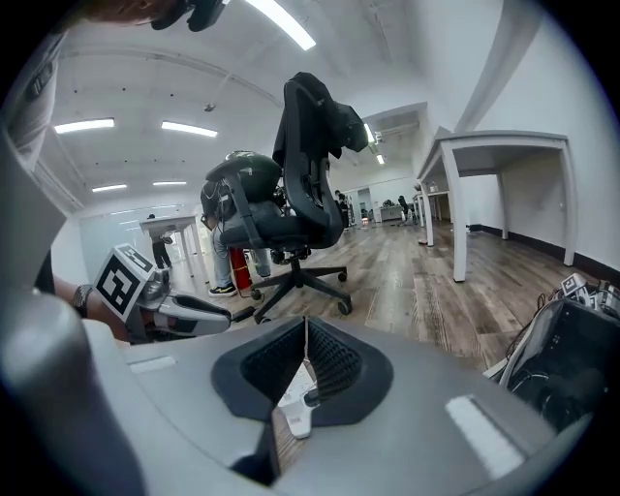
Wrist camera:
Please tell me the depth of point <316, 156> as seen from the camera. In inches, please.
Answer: 23.4
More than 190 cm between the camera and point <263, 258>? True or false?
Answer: false
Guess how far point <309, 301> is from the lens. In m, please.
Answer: 0.771
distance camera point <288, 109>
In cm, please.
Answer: 43.5
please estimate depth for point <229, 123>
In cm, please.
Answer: 283.3
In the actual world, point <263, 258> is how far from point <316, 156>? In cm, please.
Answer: 93.7
